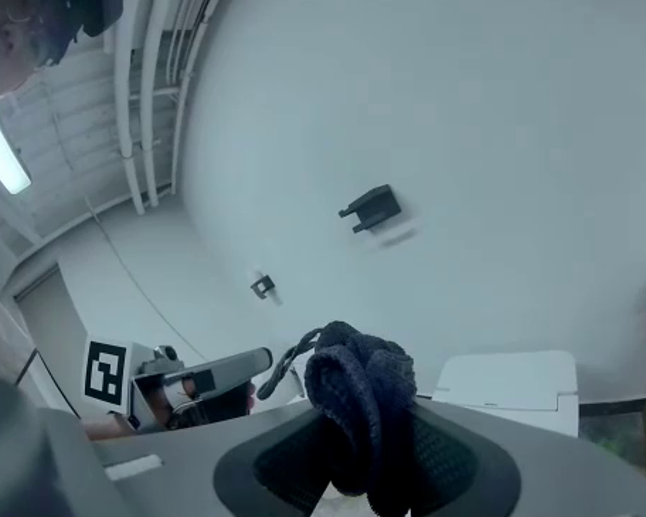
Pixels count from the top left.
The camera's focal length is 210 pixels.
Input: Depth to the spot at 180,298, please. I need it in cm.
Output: About 215.9 cm.
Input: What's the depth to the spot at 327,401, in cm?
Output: About 7.9 cm.
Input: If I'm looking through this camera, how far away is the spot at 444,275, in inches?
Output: About 24.8 in.
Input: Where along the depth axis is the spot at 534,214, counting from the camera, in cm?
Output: About 37.2 cm.
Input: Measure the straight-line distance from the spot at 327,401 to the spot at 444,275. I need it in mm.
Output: About 678 mm.
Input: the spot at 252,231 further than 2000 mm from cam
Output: No.
